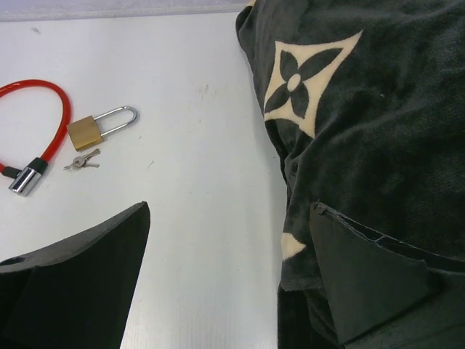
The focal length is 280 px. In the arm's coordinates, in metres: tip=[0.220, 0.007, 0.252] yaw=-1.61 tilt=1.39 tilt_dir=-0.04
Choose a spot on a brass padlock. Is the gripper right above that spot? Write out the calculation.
Brass padlock: pixel (84, 132)
Where the gripper would land: (235, 280)
Offset right in the image ≈ -0.243 m
Offset up in the image ≈ 0.227 m
Image right, in the arm's axes = (cos(yaw), sin(yaw)) = (cos(-1.61), sin(-1.61)) = (-0.039, -0.999)
Image up, in the arm's axes = (-sin(yaw), cos(yaw)) = (0.999, -0.039)
Move = offset right * image right + offset up * image up = -0.243 * (-0.039, -0.999) + 0.227 * (0.999, -0.039) = (0.236, 0.234) m
Target = tip + move = (0.220, 0.007) + (0.236, 0.234) = (0.456, 0.241) m
Distance to move = sqrt(0.236^2 + 0.234^2) = 0.332 m
Lined up (within 0.02 m)? 0.332 >= 0.02, so no
